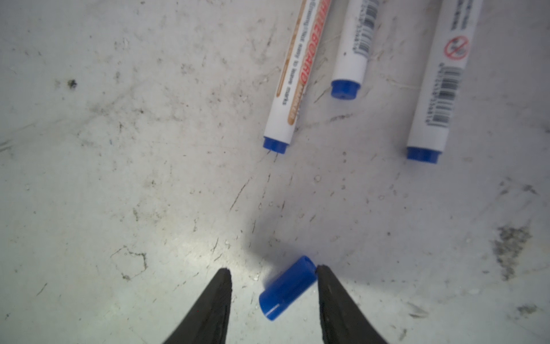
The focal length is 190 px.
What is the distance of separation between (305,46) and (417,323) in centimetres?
14.9

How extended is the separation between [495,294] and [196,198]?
0.168 m

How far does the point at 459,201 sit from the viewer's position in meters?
0.098

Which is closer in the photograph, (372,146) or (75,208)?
(372,146)

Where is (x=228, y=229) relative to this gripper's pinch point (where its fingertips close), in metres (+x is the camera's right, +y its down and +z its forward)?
(-0.024, -0.016, 0.019)

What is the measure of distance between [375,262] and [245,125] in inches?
3.97

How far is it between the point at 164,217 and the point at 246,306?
71 millimetres

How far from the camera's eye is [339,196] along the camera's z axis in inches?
4.13

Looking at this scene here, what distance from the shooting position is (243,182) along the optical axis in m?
0.110

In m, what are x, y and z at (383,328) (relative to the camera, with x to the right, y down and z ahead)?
(0.063, 0.086, 0.109)

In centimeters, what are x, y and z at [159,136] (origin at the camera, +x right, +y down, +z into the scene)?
(-6.6, -1.7, 11.3)

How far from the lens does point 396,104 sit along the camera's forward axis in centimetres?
9.8

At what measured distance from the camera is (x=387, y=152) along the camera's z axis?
0.328 ft

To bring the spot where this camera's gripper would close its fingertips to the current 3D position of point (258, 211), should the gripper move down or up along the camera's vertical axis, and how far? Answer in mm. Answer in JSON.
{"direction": "up", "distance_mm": 27}

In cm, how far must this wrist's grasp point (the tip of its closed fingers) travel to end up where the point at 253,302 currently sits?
3.5

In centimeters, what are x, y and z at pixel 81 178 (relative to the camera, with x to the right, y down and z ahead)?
(-12.0, 0.7, 12.2)

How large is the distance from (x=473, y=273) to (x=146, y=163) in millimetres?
189

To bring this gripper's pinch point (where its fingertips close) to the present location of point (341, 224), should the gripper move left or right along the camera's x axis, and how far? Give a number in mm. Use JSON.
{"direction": "right", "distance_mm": 39}

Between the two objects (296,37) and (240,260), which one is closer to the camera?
(296,37)

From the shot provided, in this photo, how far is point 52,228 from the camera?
0.128 m

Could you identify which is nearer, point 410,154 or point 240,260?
point 410,154

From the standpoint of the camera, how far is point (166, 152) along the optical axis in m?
0.114

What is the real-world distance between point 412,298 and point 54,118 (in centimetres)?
23.4

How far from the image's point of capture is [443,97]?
0.084m

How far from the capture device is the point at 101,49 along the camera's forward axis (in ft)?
0.368
